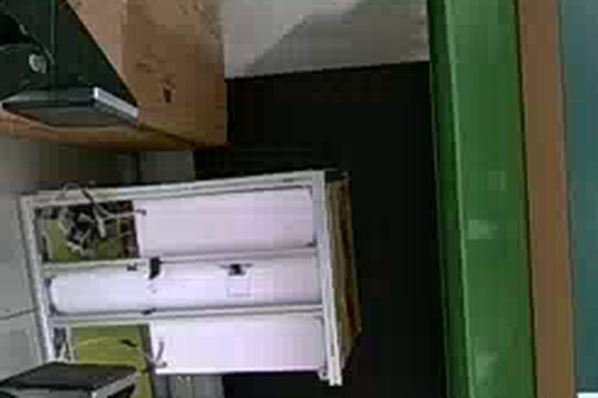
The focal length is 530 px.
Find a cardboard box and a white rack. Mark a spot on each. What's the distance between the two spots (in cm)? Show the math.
Cardboard box: pixel (174, 45), depth: about 90.6 cm
White rack: pixel (186, 282), depth: about 91.2 cm
Gap in the image plane: about 41.0 cm
Depth gap = 91.2 - 90.6 = 0.6 cm
Distance = sqrt(gap in the image plane^2 + depth gap^2) = sqrt(41.0^2 + 0.6^2) = 41.0 cm
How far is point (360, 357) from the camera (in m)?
1.29
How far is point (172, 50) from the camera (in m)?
0.89
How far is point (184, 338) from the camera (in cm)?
92.7
